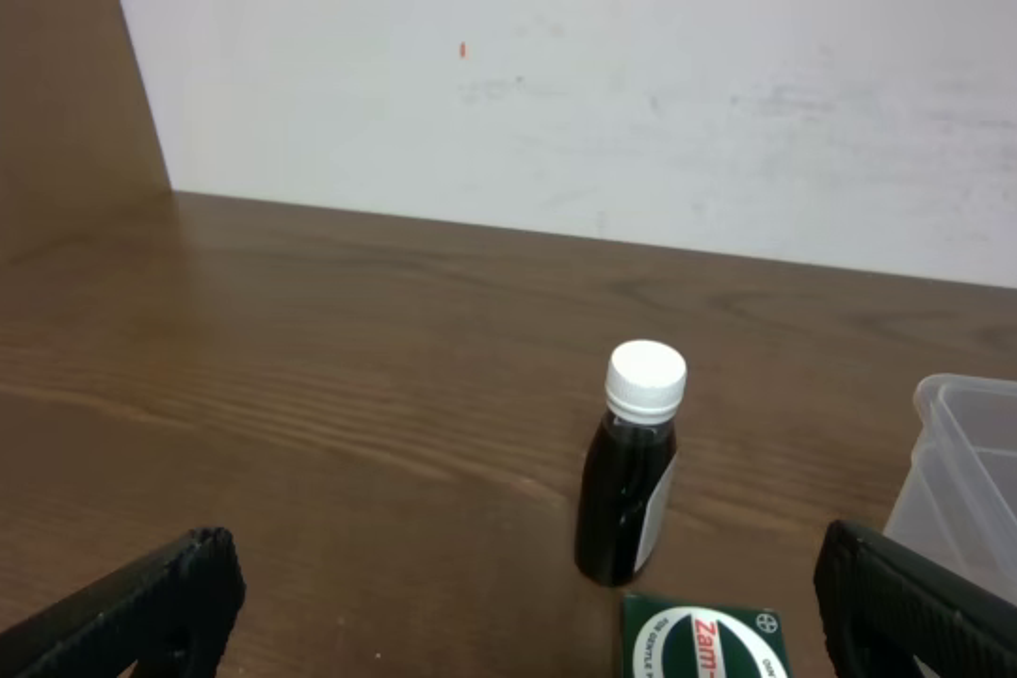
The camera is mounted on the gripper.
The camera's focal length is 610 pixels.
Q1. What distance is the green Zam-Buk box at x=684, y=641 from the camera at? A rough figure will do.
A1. 9 inches

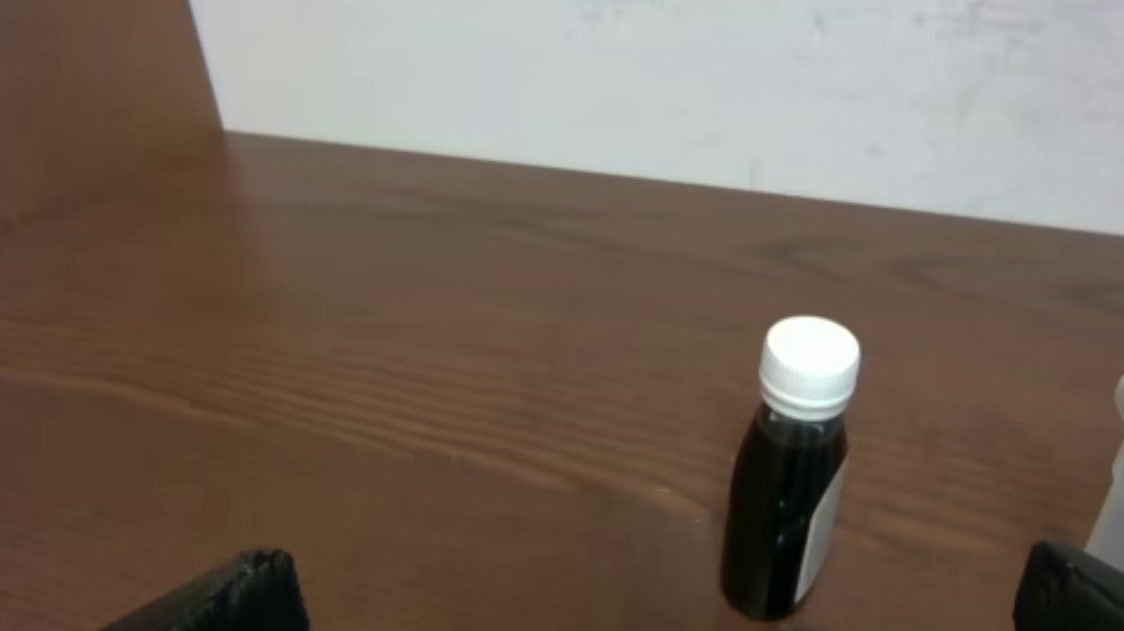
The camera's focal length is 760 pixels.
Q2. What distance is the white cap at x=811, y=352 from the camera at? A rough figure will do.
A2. 9 inches

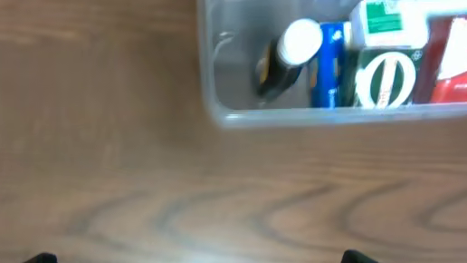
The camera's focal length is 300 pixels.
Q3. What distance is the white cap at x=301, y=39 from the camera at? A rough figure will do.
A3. 9 inches

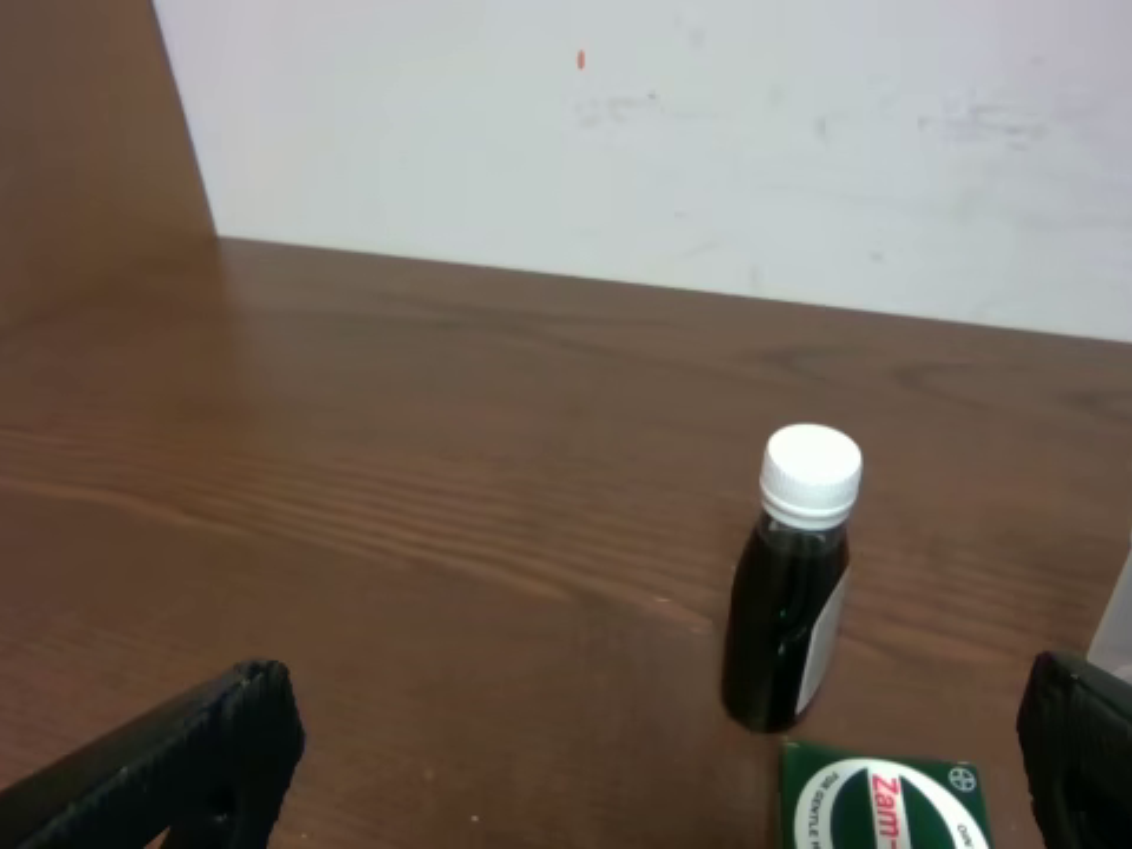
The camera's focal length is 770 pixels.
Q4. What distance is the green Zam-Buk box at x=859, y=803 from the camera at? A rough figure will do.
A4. 9 inches

